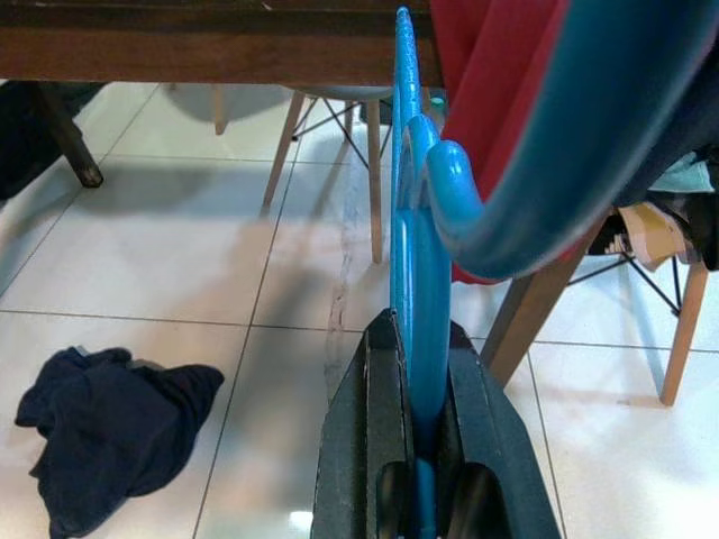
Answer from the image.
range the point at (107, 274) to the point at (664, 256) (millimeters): 1024
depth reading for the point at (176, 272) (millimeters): 1007
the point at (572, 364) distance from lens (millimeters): 865
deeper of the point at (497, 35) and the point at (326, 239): point at (326, 239)
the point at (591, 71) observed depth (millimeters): 41
